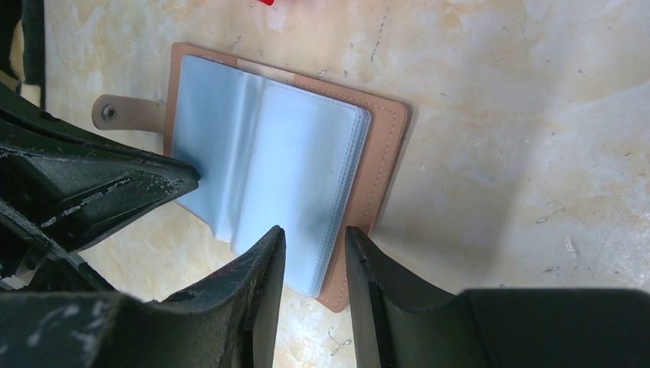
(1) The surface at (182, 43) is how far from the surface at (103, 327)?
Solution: 21.6 centimetres
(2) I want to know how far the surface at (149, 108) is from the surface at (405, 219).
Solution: 18.3 centimetres
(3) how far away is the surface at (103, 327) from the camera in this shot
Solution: 3.1 centimetres
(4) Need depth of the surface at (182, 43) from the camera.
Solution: 20.7 centimetres
